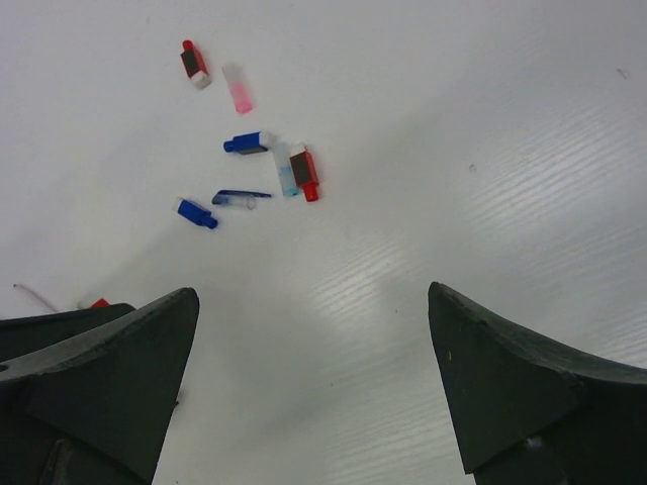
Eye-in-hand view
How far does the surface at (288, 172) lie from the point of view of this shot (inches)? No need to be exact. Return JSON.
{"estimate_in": 11}
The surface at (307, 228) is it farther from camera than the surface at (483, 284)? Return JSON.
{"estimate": true}
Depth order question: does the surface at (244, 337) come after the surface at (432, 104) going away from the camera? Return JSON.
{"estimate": true}
